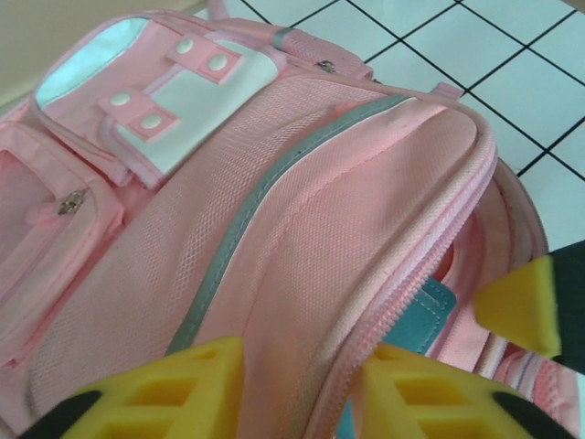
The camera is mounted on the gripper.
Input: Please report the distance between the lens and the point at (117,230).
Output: Estimated at 7.3 inches.
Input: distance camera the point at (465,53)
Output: It's about 16.0 inches away.
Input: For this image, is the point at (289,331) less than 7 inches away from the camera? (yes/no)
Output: Yes
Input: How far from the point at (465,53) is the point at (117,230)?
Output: 16.2 inches or so.
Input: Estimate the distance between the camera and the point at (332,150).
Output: The point at (332,150) sits about 4.4 inches away.
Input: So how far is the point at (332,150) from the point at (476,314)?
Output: About 3.8 inches apart.
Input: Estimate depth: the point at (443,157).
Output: It's about 3.9 inches away.
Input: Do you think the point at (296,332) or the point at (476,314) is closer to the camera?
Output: The point at (296,332) is closer.
